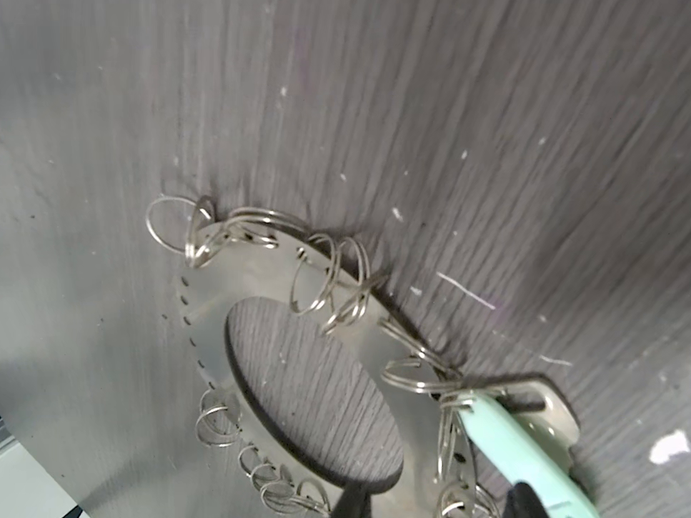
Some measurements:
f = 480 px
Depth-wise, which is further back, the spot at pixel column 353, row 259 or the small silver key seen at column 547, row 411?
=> spot at pixel column 353, row 259
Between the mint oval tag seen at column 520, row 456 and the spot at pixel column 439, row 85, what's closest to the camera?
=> spot at pixel column 439, row 85
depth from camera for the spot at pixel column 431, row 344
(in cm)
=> 13.5
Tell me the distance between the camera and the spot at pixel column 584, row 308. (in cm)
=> 9.7
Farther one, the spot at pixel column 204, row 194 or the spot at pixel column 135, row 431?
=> spot at pixel column 135, row 431
